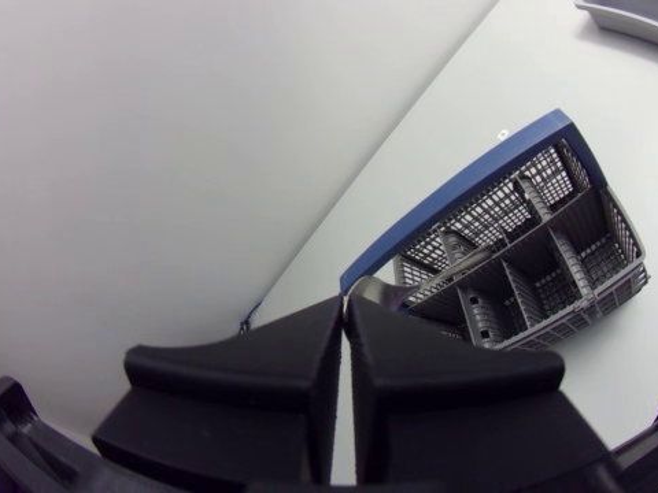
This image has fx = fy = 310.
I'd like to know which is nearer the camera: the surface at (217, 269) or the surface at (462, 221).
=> surface at (462, 221)
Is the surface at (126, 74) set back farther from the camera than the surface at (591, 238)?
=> Yes.
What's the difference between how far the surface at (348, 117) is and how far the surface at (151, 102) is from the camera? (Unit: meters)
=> 0.125
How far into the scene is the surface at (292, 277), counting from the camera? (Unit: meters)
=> 0.776
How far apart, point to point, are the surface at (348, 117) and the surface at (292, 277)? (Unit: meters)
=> 0.408
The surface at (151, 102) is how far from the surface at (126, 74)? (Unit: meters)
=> 0.082
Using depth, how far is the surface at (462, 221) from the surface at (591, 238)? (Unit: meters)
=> 0.144
